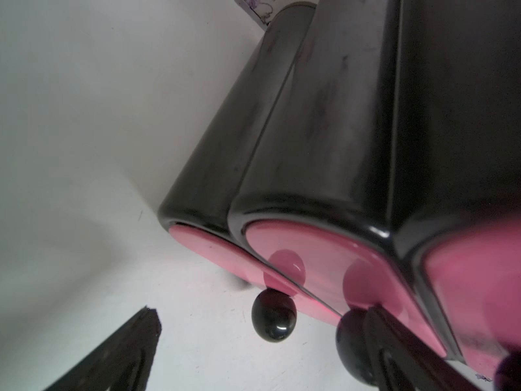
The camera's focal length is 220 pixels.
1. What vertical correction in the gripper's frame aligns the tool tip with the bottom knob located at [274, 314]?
32 mm down.
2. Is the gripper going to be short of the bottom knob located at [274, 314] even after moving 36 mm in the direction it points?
No.
